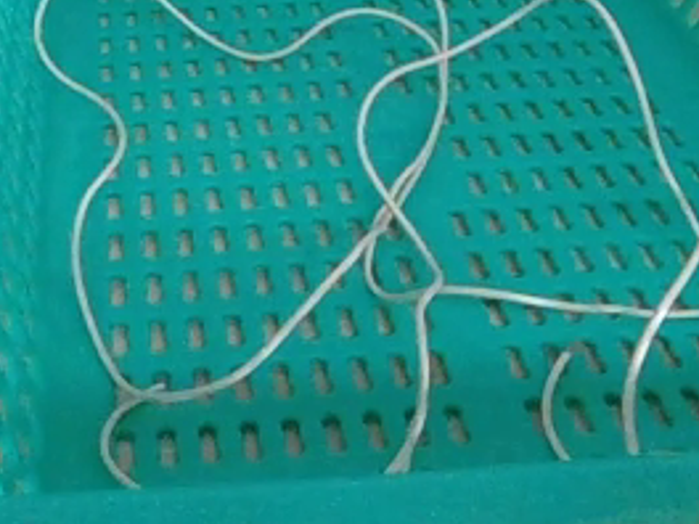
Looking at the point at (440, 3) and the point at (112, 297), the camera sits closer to the point at (112, 297).
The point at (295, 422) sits 23.1 centimeters from the camera.
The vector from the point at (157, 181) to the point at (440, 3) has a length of 11.8 centimeters.
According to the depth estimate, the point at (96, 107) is 29.0 centimeters from the camera.
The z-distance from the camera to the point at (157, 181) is 27.2 centimeters.
